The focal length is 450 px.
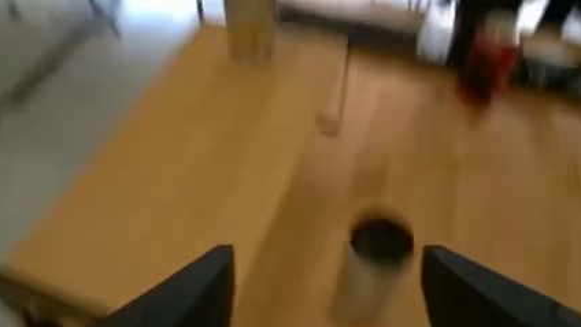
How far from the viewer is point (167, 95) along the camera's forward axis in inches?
19.14

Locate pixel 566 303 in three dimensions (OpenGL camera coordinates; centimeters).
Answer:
(31.4, -15.9, -49.7)

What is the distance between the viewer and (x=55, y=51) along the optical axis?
207.1cm

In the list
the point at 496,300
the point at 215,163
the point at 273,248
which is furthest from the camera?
the point at 273,248

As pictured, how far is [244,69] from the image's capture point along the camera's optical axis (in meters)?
0.517

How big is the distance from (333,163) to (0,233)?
129.5cm

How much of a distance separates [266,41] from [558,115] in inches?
19.02

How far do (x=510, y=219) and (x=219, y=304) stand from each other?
1.853 feet

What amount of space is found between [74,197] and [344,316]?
0.294 meters

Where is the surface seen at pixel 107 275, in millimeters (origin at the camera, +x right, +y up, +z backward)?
(-148, -91, -351)

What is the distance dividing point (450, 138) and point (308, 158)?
212 mm

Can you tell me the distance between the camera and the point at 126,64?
6.603 ft

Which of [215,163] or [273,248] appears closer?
[215,163]

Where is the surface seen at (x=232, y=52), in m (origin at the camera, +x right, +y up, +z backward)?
(-0.069, 0.130, -0.526)

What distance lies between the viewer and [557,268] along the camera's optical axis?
0.524m

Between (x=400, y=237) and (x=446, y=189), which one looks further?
(x=446, y=189)

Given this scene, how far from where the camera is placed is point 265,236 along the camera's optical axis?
0.381 m

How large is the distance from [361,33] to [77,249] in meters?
0.605

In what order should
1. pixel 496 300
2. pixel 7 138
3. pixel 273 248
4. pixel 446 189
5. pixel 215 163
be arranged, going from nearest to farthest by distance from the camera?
pixel 496 300
pixel 215 163
pixel 273 248
pixel 446 189
pixel 7 138

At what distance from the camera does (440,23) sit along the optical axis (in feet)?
2.628

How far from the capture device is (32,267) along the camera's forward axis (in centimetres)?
35.3

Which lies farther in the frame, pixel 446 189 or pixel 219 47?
pixel 446 189

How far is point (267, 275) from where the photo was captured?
51.0 centimetres
